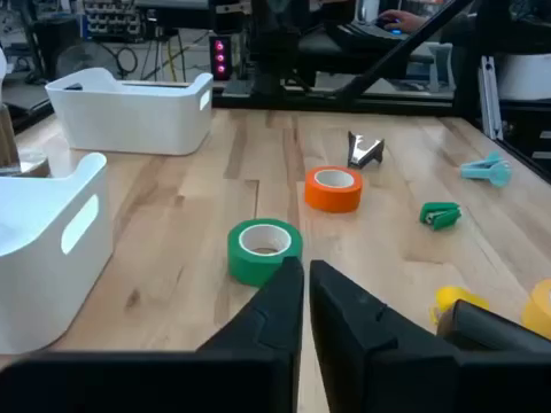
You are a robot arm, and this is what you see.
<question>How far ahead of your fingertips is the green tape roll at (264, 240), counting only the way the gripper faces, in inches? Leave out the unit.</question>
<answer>7.7</answer>
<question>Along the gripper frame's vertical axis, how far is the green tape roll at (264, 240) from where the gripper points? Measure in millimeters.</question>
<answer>down by 78</answer>
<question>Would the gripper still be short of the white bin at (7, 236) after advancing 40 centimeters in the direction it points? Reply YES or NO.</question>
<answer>NO</answer>
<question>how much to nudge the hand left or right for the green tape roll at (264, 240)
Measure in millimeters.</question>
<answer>left by 17</answer>
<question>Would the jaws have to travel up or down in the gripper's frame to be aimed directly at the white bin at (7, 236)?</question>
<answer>down</answer>
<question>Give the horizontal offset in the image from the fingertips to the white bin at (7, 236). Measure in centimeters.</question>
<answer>left by 24.1</answer>
